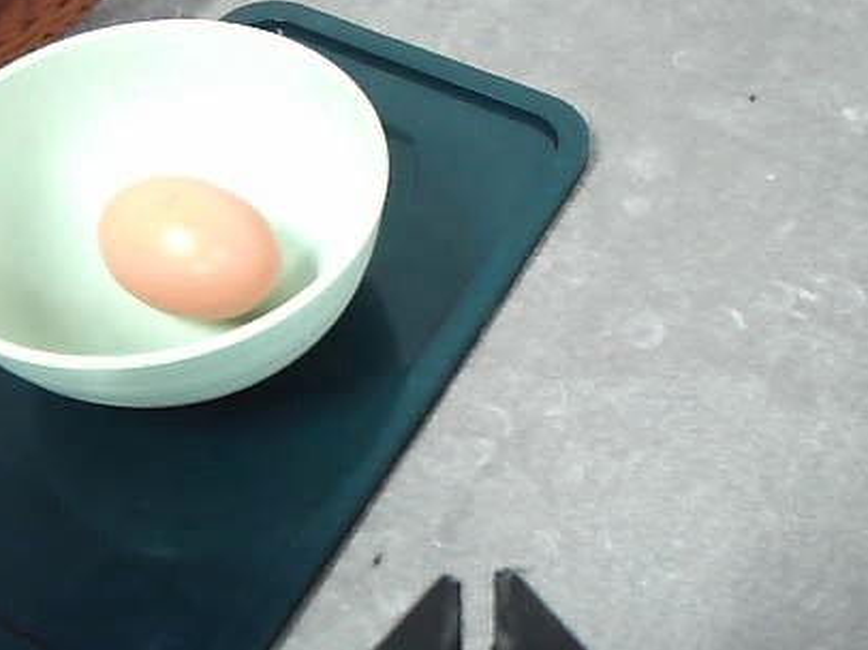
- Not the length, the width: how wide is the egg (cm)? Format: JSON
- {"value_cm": 5}
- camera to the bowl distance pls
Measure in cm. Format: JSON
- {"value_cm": 28}
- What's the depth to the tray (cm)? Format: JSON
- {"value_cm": 28}
